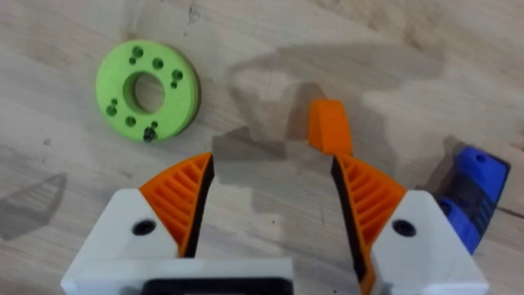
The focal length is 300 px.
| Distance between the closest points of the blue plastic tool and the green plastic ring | 9 inches |
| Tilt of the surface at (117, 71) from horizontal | 3° |
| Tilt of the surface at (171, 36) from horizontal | 0° |
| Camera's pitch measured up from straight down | 14° |
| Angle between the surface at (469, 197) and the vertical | 70° |
